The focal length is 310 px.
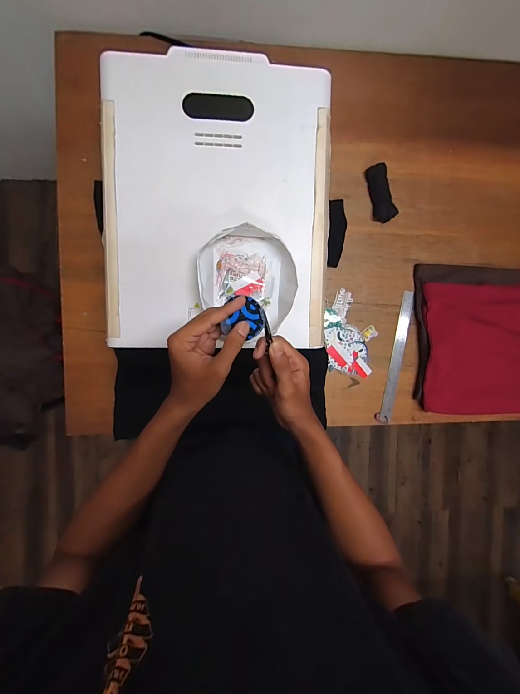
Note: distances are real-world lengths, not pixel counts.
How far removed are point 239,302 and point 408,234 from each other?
1.997 feet

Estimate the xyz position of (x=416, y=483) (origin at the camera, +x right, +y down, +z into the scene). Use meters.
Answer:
(0.844, 0.736, 1.650)

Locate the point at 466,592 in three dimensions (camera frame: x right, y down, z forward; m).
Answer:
(1.123, 1.335, 1.663)

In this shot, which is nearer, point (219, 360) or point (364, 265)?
point (219, 360)

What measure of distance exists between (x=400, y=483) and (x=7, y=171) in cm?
256.0

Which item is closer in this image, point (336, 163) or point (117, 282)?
point (117, 282)

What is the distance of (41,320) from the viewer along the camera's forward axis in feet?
2.933

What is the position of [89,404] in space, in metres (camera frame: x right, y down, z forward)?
(-0.398, 0.133, 0.713)

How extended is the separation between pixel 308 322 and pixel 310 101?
0.396 m

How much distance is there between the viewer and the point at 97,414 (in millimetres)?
721

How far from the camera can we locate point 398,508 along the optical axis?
1.669 metres

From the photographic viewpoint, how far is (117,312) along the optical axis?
1.796 ft

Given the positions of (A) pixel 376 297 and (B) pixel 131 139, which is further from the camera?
(A) pixel 376 297

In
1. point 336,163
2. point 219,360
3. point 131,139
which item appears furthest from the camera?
point 336,163

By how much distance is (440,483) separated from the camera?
1670 millimetres

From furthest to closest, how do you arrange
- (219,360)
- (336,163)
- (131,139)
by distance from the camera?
(336,163) → (131,139) → (219,360)

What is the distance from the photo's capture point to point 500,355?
0.800 metres

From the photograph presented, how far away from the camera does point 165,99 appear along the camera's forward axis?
1.731 ft

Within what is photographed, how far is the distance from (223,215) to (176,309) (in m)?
0.191

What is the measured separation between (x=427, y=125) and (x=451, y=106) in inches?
2.88

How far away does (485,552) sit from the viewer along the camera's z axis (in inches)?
67.27

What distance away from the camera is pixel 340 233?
728 millimetres

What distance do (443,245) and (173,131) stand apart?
0.672 m
